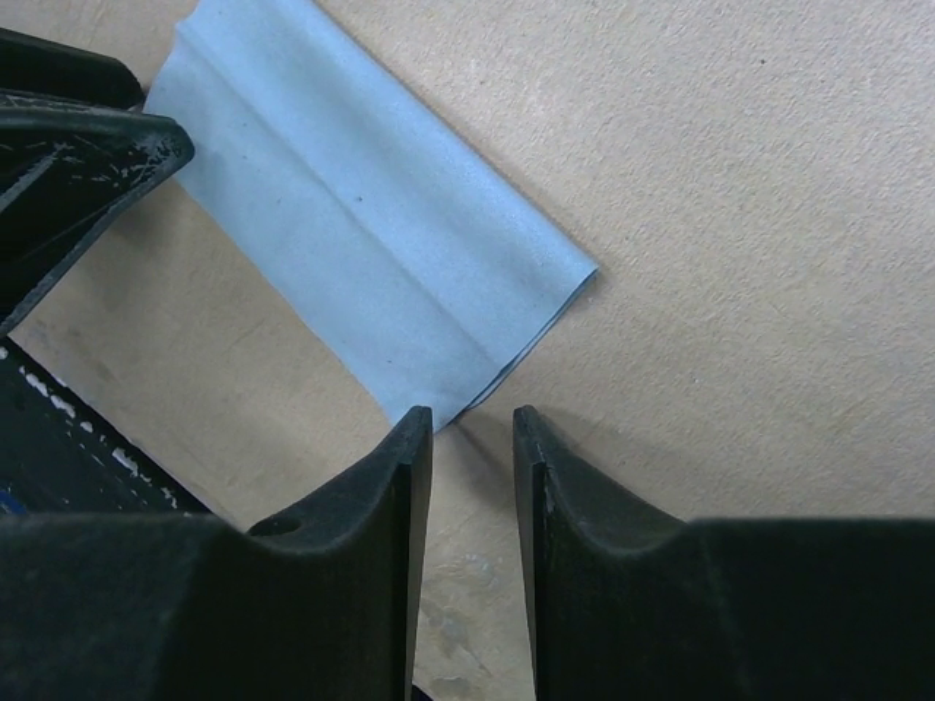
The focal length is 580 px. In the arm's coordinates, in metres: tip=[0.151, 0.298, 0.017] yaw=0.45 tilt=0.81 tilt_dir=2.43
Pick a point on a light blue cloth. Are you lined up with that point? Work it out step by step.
Light blue cloth: at (420, 266)
Where the gripper would land if it went straight down: (483, 411)
Gap right in the picture ~ -0.017 m
Gap up in the picture ~ 0.039 m
Picture right, in the arm's axes = (cos(yaw), sin(yaw)) = (cos(0.45), sin(0.45)) = (0.900, 0.435)
Picture up, in the arm's axes = (-sin(yaw), cos(yaw)) = (-0.435, 0.900)
Move = gap right * picture right + gap up * picture up = -0.017 * (0.900, 0.435) + 0.039 * (-0.435, 0.900) = (-0.032, 0.028) m
New position = tip + move = (0.151, 0.298) + (-0.032, 0.028) = (0.119, 0.326) m
Distance to move = sqrt((-0.032)**2 + 0.028**2) = 0.043 m
Lined up (within 0.02 m)? 0.043 >= 0.02, so no
